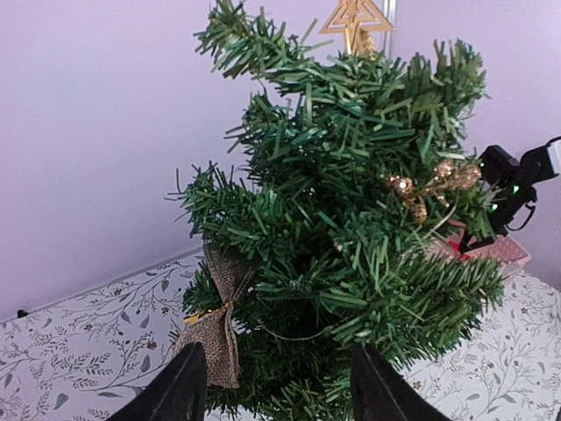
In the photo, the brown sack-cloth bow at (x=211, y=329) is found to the left of the gripper.
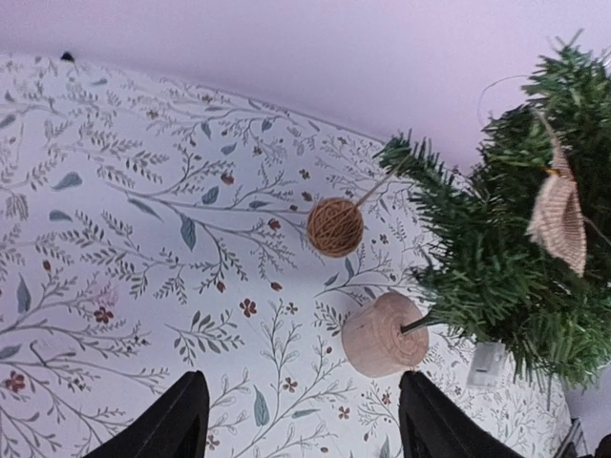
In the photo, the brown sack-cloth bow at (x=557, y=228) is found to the right of the gripper.
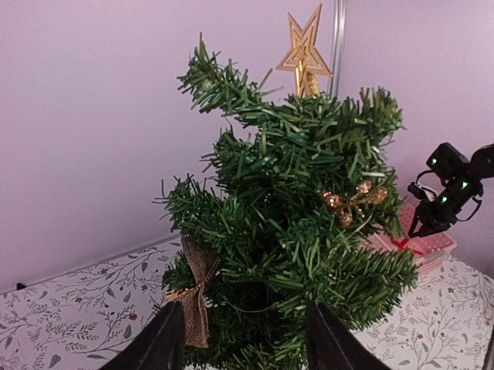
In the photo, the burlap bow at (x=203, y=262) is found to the left of the gripper.
